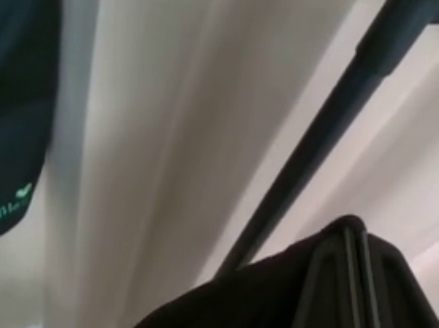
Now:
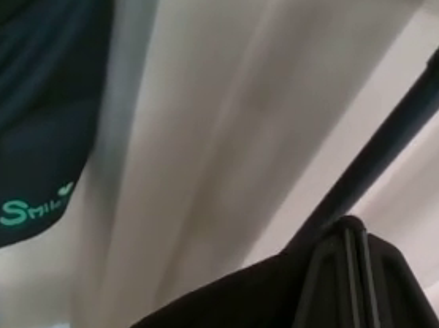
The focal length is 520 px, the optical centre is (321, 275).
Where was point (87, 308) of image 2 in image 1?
[59, 308]
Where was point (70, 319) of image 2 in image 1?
[43, 320]
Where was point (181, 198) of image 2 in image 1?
[145, 194]
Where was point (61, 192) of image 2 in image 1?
[18, 194]
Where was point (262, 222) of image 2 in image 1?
[226, 215]
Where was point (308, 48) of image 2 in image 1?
[258, 36]
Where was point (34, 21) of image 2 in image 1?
out of view
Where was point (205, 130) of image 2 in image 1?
[162, 123]
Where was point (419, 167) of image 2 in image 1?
[380, 153]
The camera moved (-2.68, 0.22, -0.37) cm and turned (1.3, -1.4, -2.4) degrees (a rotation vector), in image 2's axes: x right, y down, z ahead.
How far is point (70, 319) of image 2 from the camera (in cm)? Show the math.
In image 1: (43, 320)
Lens distortion: small
Without the rotation = (43, 320) rotated by (-1.3, 1.4, 2.4) degrees = (57, 320)
Shift in x = 57 - 70 = -13 px
Pixels from centre = 57 - 321 = -264 px
Depth = (focal length * move right - pixels from centre * move ahead) / shift = (520 * (-2.68) - (-264) * (-0.37)) / (-13) = (-1393.6 - 97.68) / (-13) = -1491.28 / (-13) = 114.7 cm
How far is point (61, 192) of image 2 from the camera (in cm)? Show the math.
In image 1: (18, 194)
Lens distortion: too large to triangulate
Depth ~ 64.0 cm
